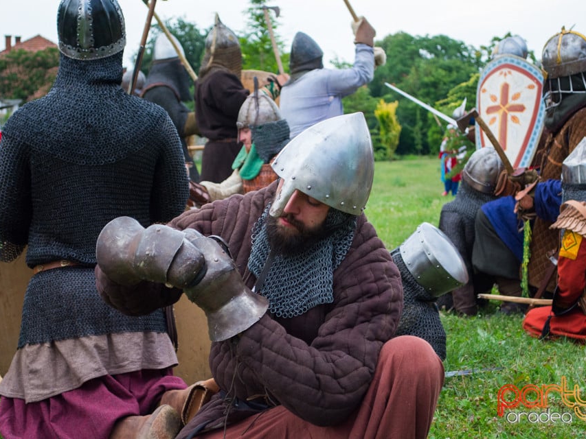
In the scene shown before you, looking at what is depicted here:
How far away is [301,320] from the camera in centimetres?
232

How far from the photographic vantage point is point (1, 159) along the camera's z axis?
291 cm

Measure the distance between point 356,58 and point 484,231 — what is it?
182 centimetres

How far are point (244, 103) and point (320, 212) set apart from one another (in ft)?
10.6

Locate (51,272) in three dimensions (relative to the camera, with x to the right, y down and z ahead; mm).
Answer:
(-964, 213, 2980)

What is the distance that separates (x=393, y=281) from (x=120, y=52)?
1.55m

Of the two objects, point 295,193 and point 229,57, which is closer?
point 295,193

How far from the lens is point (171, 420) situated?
272cm

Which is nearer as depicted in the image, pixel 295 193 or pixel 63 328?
pixel 295 193

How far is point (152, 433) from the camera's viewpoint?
265cm

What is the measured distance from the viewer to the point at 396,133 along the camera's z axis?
32.9 m

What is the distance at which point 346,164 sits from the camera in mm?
2257

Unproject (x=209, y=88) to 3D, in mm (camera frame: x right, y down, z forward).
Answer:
(-706, -1117, 6345)

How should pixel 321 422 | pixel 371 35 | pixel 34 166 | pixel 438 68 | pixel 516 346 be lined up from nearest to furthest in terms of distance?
pixel 321 422, pixel 34 166, pixel 516 346, pixel 371 35, pixel 438 68

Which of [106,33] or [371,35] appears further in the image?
[371,35]

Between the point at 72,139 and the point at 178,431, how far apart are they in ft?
3.90

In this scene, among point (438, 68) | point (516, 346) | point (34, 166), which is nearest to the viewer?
point (34, 166)

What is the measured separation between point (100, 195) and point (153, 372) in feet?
2.50

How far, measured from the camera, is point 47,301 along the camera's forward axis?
295 centimetres

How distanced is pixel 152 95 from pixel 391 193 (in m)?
9.07

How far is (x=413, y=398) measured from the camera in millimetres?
2142

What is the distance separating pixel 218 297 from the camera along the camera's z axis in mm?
2044

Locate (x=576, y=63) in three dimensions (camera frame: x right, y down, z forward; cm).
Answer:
(202, -111, 537)
